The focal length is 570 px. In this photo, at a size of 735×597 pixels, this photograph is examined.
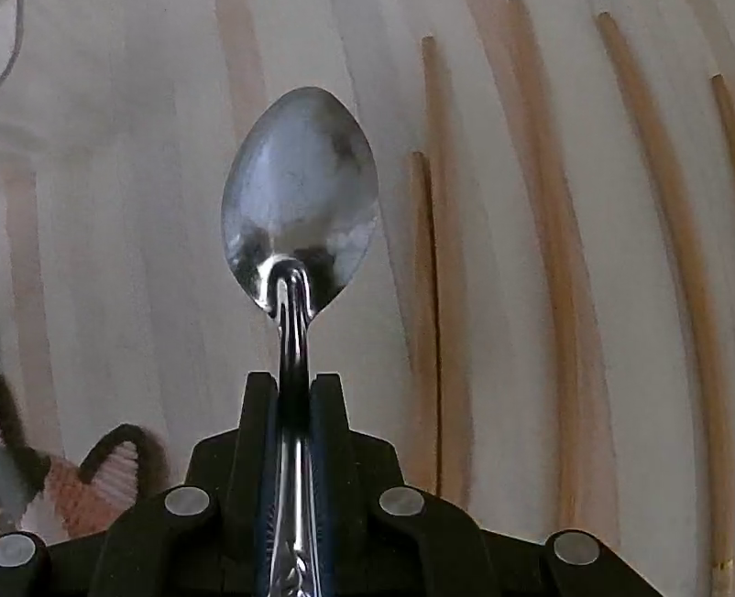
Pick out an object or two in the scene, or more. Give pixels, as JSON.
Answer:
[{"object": "oval spoon", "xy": [299, 192]}]

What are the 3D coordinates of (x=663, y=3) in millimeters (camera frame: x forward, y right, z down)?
(152, 103, -95)

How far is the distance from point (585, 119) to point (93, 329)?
0.550 ft

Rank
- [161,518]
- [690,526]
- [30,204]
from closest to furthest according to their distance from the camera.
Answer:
[161,518]
[690,526]
[30,204]

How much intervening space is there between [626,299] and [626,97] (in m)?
0.06

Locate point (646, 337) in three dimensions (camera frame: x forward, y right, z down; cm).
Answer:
(14.9, 8.1, 1.3)

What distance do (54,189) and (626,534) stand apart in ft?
0.72

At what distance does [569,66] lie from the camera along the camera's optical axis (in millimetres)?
155

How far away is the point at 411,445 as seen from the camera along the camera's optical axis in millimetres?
155

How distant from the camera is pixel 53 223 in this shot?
173 millimetres

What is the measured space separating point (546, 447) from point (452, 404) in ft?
0.10

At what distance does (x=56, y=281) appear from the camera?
0.564 feet

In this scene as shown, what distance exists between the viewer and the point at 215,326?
0.16 meters

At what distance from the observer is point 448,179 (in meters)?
0.16

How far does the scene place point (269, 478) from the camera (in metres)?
0.08

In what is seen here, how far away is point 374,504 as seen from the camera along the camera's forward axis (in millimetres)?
72

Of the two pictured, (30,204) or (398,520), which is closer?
(398,520)

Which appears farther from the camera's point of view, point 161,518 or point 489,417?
point 489,417
